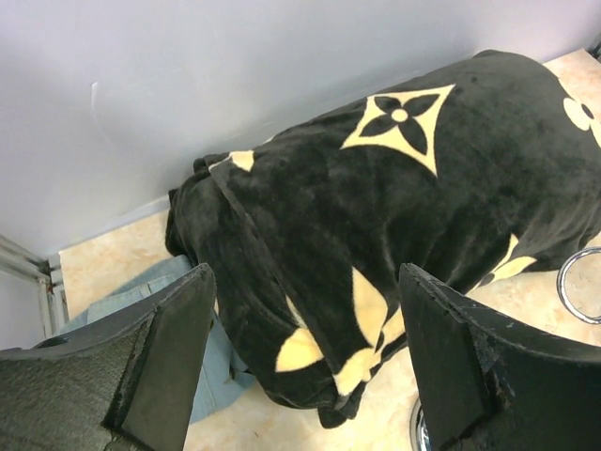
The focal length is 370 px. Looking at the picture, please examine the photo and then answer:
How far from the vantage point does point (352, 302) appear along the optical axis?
380 mm

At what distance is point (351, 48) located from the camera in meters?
0.535

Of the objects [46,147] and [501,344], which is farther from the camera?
[46,147]

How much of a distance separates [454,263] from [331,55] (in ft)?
1.111

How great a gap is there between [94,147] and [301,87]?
1.012ft

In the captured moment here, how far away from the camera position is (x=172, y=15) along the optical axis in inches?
15.55

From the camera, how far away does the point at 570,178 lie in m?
0.433

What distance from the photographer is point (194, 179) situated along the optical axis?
0.509 metres

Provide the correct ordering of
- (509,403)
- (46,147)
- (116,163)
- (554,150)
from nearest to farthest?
(509,403), (554,150), (46,147), (116,163)

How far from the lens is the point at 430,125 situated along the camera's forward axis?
42.4 cm

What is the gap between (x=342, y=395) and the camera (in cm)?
39.1

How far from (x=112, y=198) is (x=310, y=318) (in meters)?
0.403

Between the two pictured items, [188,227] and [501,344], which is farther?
[188,227]

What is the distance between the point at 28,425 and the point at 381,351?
0.413 m

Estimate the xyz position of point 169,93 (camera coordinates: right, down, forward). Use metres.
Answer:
(-0.177, -0.173, 0.476)

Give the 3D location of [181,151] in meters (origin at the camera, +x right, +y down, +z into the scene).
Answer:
(-0.192, -0.116, 0.570)

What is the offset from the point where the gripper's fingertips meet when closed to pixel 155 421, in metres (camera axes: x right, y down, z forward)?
(-0.038, 0.030, -0.059)

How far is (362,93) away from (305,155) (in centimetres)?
26.8

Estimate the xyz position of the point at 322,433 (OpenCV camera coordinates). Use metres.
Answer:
(0.023, 0.273, 0.479)

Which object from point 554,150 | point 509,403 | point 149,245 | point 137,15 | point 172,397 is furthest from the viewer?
point 149,245

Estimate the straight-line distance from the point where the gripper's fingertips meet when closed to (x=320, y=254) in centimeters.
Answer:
23.8

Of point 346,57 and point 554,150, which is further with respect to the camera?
point 346,57

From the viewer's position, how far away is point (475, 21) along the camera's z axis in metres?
0.592

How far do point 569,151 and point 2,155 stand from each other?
690mm

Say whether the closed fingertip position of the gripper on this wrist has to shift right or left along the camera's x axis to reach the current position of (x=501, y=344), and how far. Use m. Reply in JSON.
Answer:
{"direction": "right", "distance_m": 0.037}

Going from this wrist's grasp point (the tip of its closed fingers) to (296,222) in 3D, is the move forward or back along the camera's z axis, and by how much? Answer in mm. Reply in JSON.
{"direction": "forward", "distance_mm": 247}

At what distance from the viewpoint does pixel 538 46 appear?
0.722 metres
